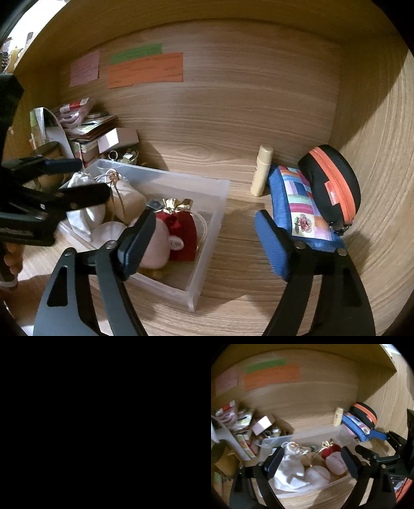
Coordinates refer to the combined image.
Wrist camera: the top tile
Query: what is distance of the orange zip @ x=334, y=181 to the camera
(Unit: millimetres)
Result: 162 millimetres.
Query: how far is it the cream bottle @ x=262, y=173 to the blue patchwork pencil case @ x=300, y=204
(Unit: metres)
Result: 0.100 metres.
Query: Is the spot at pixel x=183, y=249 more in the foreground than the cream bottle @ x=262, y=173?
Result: Yes.
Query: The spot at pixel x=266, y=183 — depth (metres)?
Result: 0.303 metres.
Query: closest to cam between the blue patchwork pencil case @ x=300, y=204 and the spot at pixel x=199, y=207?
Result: The blue patchwork pencil case @ x=300, y=204.
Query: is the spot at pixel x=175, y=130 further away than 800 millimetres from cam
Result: No.
